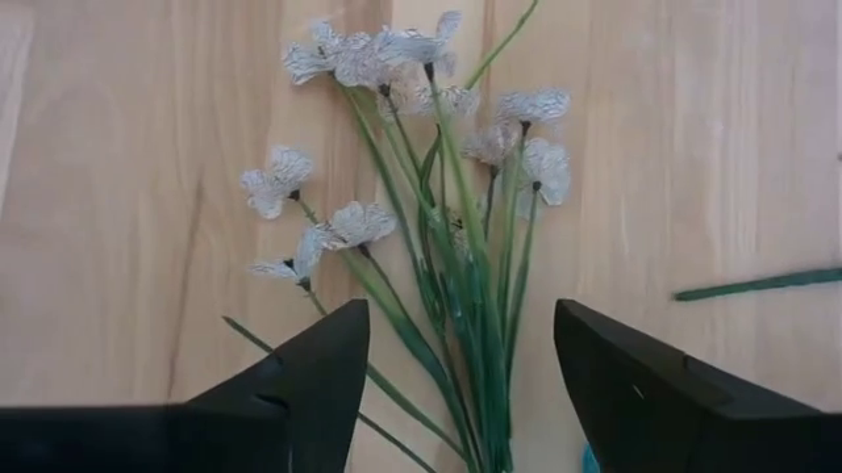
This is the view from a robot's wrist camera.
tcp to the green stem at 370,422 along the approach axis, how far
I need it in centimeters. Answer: 3.7 centimeters
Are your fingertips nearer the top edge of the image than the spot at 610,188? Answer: no
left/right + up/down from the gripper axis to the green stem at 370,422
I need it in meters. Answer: 0.032 meters to the left; 0.074 meters down
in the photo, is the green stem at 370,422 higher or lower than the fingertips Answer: lower
